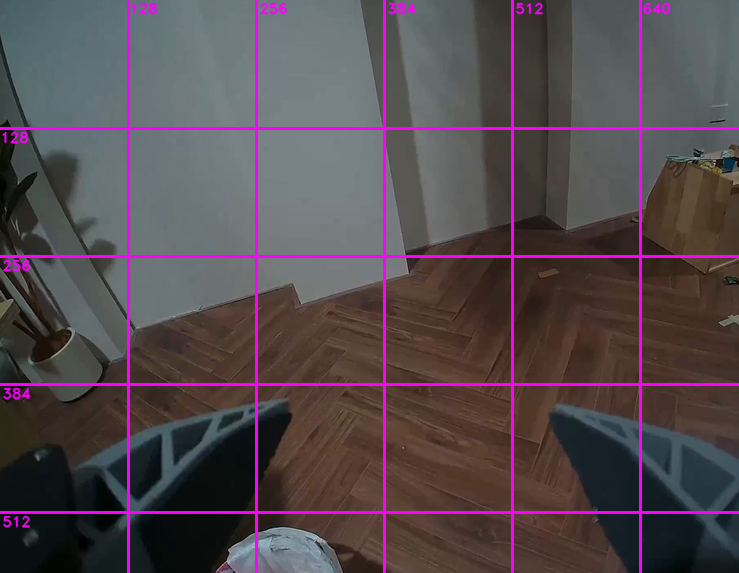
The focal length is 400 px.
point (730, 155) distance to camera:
1.23 meters
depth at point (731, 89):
1.80 meters
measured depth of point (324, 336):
1.52 meters
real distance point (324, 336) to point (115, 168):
1.03 meters
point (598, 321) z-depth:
1.25 meters
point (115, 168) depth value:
1.51 meters
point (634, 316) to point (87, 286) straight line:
2.08 meters
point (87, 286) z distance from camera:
1.59 meters
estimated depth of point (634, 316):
1.24 meters
